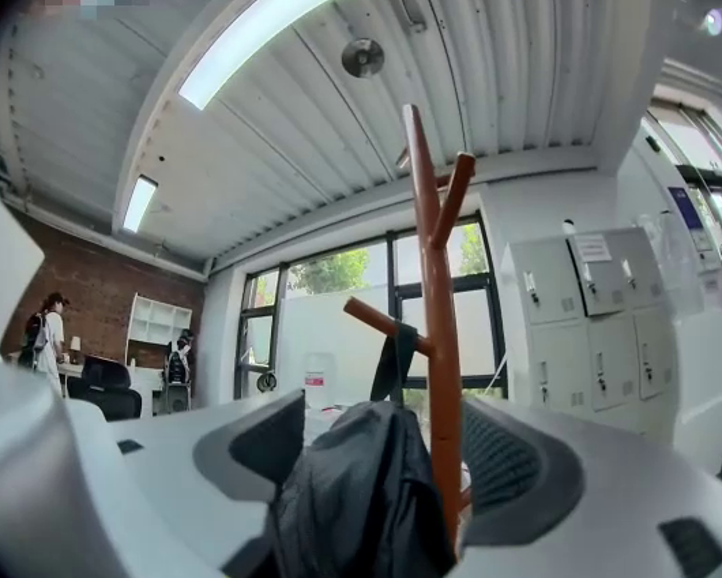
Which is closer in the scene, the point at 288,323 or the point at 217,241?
the point at 288,323

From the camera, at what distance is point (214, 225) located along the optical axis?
2.591m

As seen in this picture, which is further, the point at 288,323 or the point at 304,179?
the point at 288,323

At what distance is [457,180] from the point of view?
0.147 meters

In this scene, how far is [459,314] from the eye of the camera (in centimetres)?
166.3

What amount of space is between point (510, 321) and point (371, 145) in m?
1.746

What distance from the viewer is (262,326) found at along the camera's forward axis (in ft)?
9.634

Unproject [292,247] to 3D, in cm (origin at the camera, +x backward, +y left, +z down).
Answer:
(-259.9, 89.3, -53.6)

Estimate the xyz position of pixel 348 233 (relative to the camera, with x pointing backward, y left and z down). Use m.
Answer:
(-2.315, 0.152, -0.630)

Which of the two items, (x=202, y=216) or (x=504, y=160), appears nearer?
(x=504, y=160)

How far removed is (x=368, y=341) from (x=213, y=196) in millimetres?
2430

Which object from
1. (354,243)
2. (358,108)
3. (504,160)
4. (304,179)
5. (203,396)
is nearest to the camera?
(358,108)

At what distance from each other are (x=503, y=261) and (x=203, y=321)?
450.6 cm

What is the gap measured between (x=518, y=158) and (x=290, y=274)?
9.882ft

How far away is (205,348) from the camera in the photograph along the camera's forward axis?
311.6cm

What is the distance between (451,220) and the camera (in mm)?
169

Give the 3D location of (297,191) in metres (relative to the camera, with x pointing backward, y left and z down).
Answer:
(-2.092, 0.697, -1.052)

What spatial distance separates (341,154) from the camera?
166.9 cm

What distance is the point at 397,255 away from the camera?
7.074 ft

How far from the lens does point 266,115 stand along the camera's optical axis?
126.5cm

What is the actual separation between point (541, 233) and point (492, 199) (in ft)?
1.682

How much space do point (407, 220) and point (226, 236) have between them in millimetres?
2693

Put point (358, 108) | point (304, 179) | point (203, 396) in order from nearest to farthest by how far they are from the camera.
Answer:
point (358, 108) → point (304, 179) → point (203, 396)
